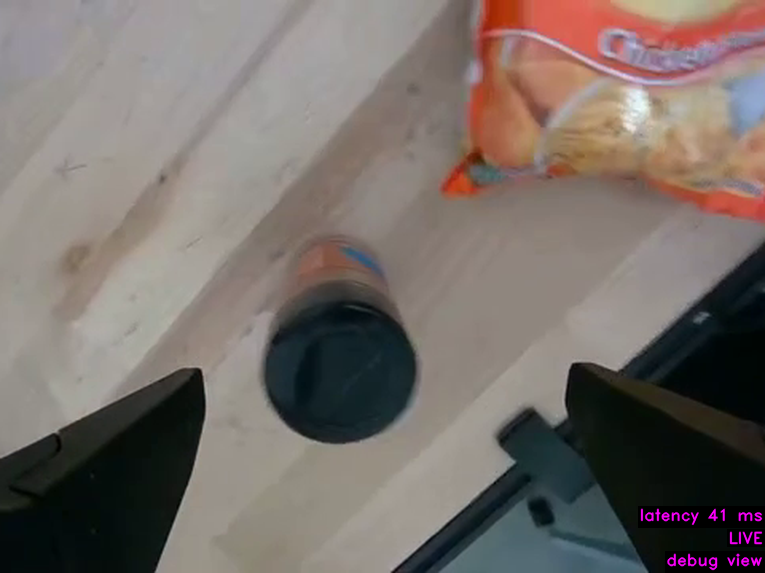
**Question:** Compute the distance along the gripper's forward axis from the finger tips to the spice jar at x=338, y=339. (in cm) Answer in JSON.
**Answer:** {"answer_cm": 3.2}

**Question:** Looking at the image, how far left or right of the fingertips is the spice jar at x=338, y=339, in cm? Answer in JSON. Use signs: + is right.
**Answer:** {"right_cm": -0.9}

